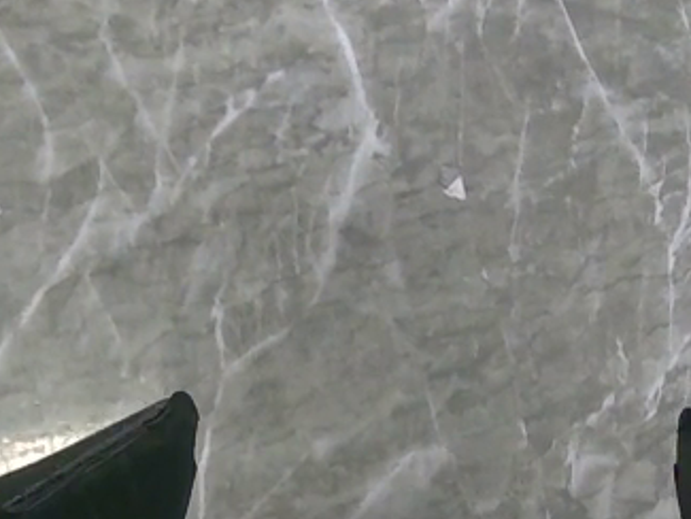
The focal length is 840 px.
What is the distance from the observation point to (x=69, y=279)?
1.037 feet

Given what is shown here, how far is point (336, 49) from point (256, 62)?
1.36 inches

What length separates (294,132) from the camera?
34.7 cm

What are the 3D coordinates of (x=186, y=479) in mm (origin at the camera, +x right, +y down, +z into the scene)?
(-28, 40, 152)

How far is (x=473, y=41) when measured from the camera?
37.4 cm

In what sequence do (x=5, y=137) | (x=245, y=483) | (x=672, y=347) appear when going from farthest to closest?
(x=672, y=347) → (x=5, y=137) → (x=245, y=483)

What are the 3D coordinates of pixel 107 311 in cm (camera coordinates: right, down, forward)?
(-8.5, 1.9, 31.5)

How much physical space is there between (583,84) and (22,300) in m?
0.252

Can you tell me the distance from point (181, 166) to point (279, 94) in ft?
0.164

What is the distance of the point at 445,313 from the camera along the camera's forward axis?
1.107ft

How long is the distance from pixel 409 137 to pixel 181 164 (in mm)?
93

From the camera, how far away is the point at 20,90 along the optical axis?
0.333 m

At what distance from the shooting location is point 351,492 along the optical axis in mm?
312

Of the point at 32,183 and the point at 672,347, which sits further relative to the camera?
the point at 672,347

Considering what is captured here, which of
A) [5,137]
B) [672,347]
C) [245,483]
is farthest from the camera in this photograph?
[672,347]

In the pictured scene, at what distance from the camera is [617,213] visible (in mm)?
364

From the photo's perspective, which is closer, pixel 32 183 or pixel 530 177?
pixel 32 183

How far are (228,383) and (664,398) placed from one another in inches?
7.22

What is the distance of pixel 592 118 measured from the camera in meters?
0.375

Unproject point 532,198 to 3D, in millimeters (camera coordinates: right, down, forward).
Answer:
(82, -26, 358)

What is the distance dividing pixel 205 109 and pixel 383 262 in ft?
0.302

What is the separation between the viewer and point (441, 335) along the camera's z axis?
334 mm

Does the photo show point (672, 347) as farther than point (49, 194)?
Yes
